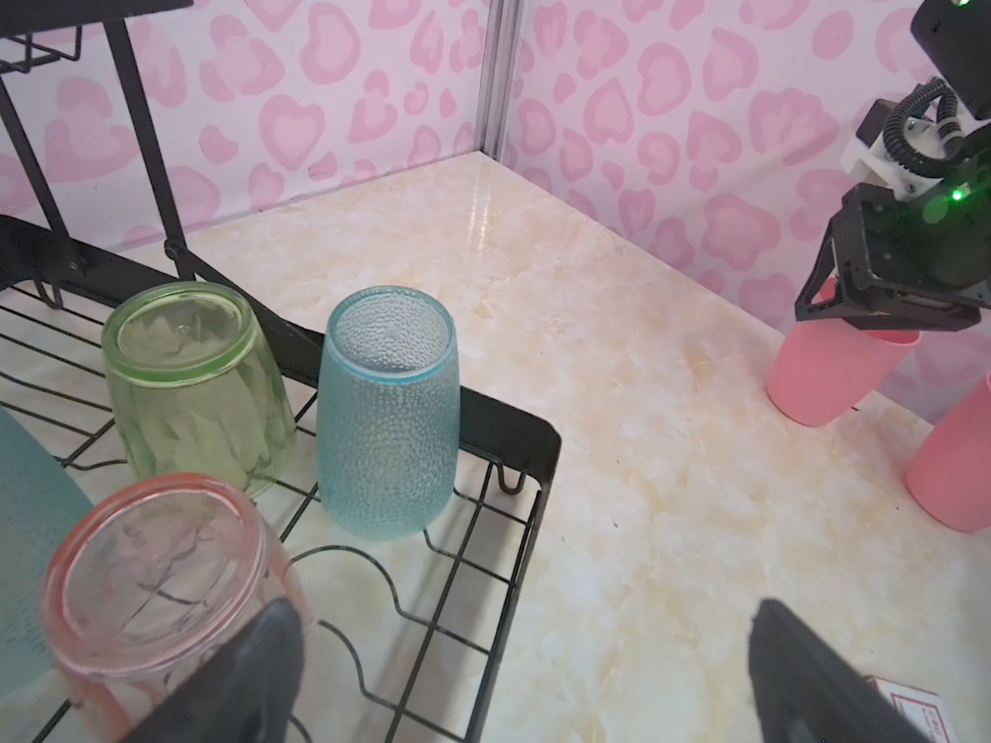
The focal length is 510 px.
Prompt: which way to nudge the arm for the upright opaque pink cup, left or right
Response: Right

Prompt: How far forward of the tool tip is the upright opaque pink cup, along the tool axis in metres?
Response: About 0.283 m

